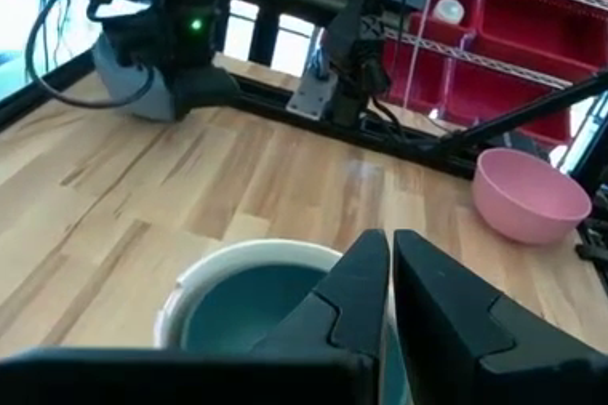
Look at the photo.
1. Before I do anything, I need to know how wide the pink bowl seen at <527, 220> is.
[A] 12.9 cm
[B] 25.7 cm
[A]
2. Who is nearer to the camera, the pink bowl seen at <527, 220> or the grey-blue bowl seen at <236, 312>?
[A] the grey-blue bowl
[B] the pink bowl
[A]
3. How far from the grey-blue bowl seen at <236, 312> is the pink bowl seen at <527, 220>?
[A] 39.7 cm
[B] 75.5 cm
[A]
